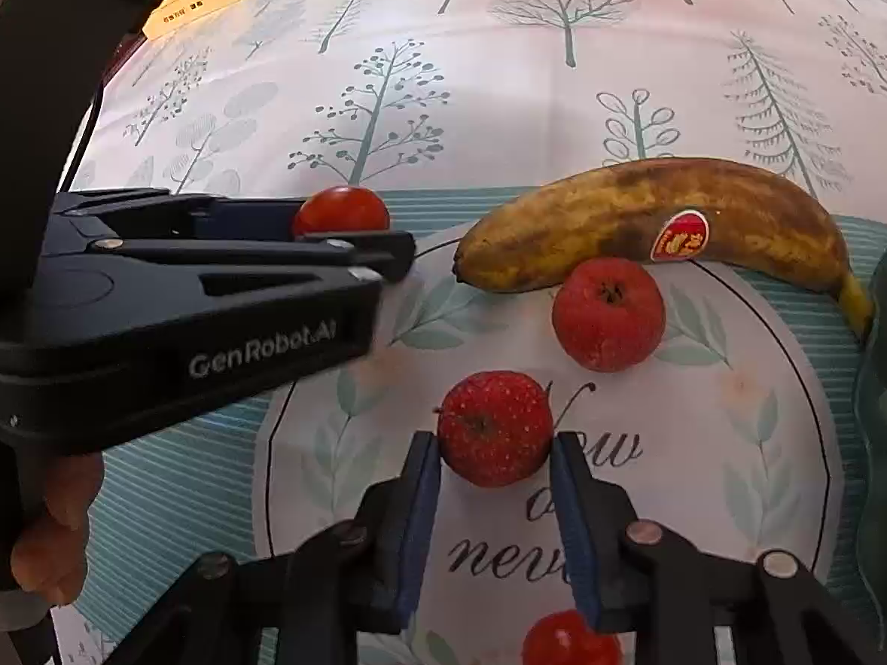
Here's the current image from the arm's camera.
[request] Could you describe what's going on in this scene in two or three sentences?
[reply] A dark gripper is holding a small red fruit above a round, pale mat decorated with leaves and script lettering. Another red fruit and a browning banana lie nearby, and a second black gripper marked GenRobot.AI reaches in from the left beside a small tomato. Everything rests on a tablecloth printed with trees.
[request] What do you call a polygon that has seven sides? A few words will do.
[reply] A heptagon
[request] Need to know the nearer one: the spotted banana at x=651, y=225 or the small tomato at x=569, y=657.
[reply] small tomato
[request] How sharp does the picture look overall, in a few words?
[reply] Slightly soft and grainy
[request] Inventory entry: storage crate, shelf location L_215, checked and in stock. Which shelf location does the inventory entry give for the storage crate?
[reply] The storage crate's shelf location is L_215.
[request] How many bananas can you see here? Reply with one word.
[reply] One
